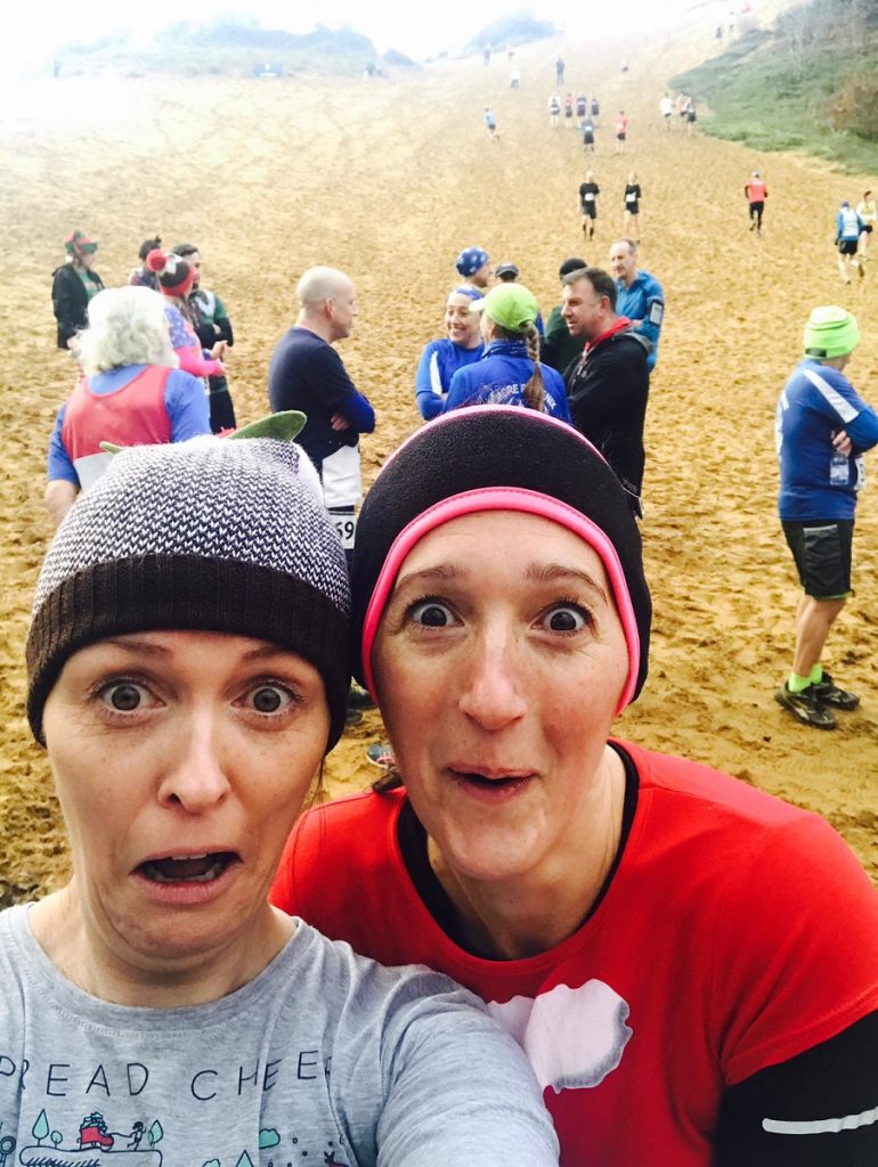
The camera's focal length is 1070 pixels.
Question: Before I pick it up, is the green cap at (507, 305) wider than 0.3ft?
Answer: Yes

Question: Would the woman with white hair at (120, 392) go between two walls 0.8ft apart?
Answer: No

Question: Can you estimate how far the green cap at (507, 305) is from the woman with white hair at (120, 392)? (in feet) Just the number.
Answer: 4.3

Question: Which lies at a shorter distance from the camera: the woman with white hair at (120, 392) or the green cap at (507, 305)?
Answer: woman with white hair

